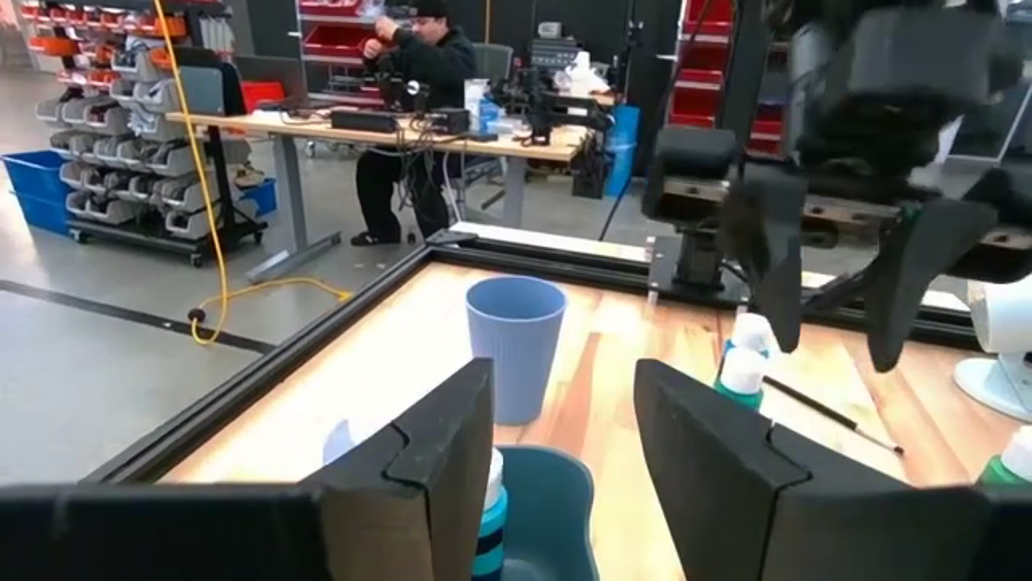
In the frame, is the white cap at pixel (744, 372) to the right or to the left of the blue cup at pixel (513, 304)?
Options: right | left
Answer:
right
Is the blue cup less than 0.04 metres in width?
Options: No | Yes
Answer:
No
